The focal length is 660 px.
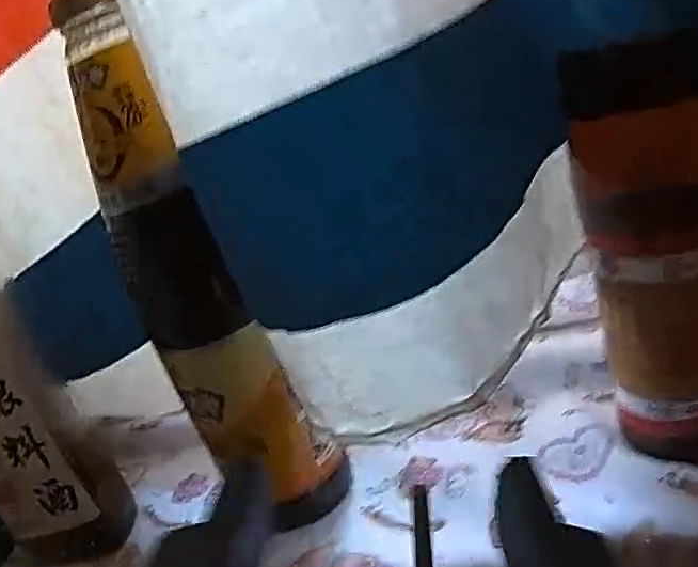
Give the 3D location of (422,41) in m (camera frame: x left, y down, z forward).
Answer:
(-0.020, -0.067, 0.171)

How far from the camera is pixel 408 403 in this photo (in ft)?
0.66

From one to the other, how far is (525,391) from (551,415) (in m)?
0.02

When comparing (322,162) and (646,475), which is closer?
(322,162)

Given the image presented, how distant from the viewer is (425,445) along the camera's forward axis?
0.30 m

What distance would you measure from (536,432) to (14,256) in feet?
0.85

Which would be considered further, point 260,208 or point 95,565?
point 95,565

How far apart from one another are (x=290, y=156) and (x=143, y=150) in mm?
81

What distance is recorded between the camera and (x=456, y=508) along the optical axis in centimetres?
26.0

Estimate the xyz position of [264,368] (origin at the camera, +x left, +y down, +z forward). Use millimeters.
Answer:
(34, 34, 258)

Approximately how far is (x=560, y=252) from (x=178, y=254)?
5.57 inches

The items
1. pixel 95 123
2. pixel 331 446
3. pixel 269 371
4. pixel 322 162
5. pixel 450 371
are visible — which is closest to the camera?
pixel 322 162

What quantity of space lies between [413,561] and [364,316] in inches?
4.49

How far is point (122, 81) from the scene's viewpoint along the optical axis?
0.729 ft

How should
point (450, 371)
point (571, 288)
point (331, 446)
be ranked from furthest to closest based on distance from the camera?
point (571, 288), point (331, 446), point (450, 371)

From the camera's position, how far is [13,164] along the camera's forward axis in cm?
26.5

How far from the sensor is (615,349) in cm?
23.7

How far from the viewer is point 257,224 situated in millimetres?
189

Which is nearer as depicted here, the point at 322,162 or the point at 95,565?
the point at 322,162

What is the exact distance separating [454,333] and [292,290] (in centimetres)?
5.0

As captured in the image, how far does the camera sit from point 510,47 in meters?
0.20

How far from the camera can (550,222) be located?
223 millimetres

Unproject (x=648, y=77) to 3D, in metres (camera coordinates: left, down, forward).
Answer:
(-0.097, -0.069, 0.192)
